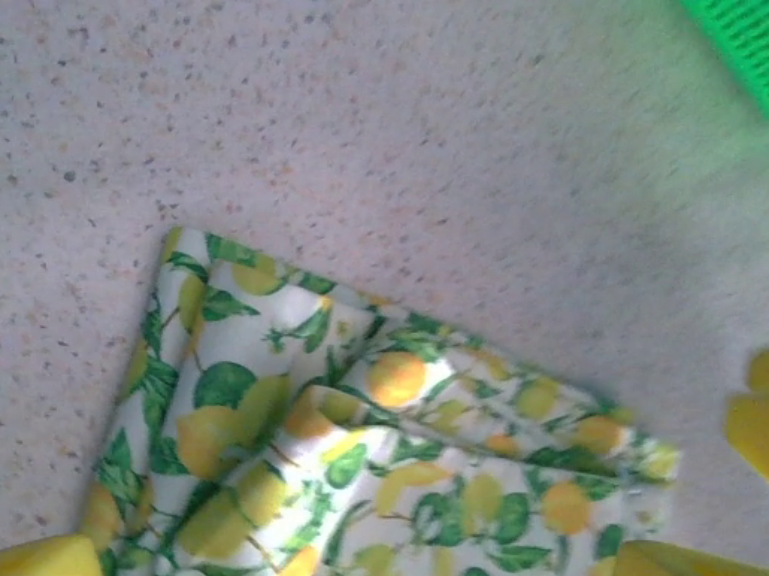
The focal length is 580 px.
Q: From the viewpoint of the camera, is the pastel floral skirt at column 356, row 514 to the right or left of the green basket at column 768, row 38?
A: left
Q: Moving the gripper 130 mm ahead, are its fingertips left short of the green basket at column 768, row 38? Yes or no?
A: yes
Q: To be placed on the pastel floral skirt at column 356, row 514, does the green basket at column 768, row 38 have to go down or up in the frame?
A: down
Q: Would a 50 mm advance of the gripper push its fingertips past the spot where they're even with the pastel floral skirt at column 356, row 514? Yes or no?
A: no
